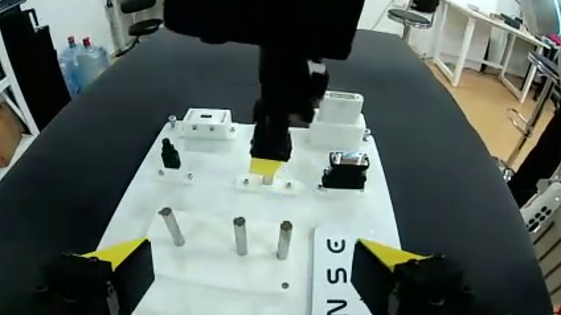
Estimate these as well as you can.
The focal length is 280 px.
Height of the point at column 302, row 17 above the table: 16.6 cm
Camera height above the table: 19.8 cm
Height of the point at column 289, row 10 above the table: 16.9 cm
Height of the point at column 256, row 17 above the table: 16.5 cm
